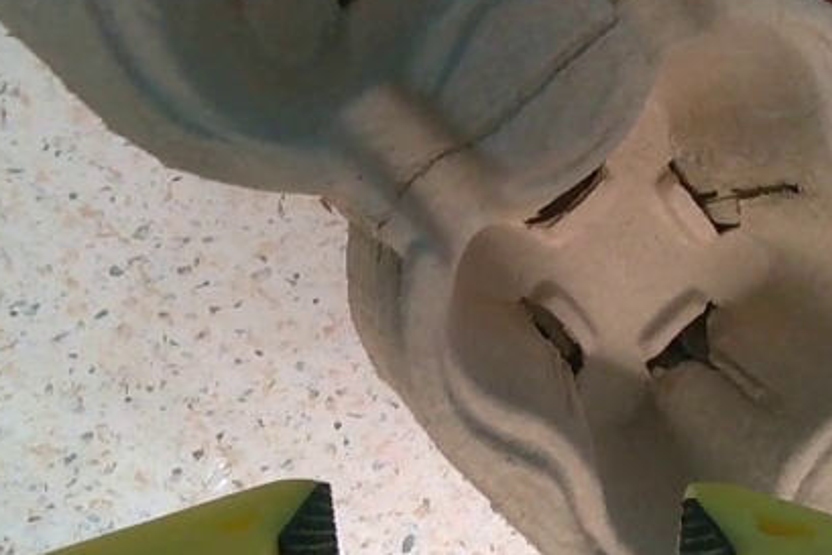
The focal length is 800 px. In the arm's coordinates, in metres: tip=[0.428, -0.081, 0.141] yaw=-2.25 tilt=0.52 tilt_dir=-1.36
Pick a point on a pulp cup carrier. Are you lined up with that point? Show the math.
Pulp cup carrier: pixel (656, 293)
Spot straight below the gripper: (422, 418)
Gap right in the picture ≈ 0.066 m
Gap up in the picture ≈ 0.012 m
Picture right, in the arm's axes = (cos(yaw), sin(yaw)) = (cos(-2.25), sin(-2.25)) = (-0.628, -0.778)
Picture up, in the arm's axes = (-sin(yaw), cos(yaw)) = (0.778, -0.628)
Move = gap right * picture right + gap up * picture up = 0.066 * (-0.628, -0.778) + 0.012 * (0.778, -0.628) = (-0.032, -0.059) m
Target = tip + move = (0.428, -0.081) + (-0.032, -0.059) = (0.396, -0.140) m
Length of the move = sqrt((-0.032)^2 + (-0.059)^2) = 0.067 m
Lined up (within 0.02 m)? 0.067 >= 0.02, so no
